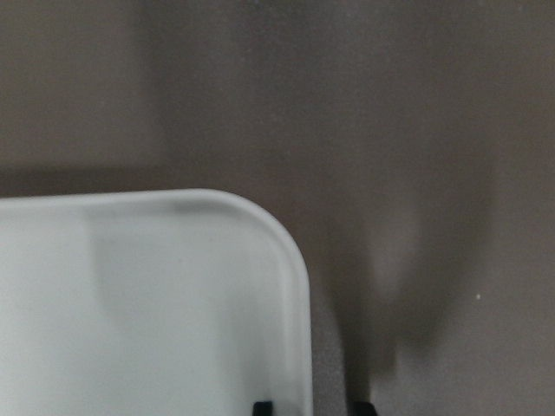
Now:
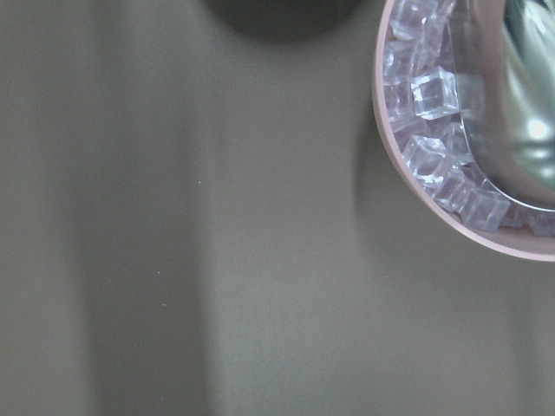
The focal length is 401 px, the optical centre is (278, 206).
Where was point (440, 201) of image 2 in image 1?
out of view
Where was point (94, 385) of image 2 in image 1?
out of view
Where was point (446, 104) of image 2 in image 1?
out of view
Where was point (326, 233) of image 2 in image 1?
out of view
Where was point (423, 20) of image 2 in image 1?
out of view
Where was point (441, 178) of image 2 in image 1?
out of view
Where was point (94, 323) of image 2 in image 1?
out of view
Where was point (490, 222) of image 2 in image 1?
out of view
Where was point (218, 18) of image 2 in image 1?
out of view
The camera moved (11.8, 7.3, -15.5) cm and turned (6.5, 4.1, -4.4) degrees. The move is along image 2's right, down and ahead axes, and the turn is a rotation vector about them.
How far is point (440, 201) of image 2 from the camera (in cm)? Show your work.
Same point in image 1: out of view, so can't triangulate
Depth ≈ 23.6 cm
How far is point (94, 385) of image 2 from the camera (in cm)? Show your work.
Same point in image 1: out of view, so can't triangulate
Depth ≈ 31.1 cm
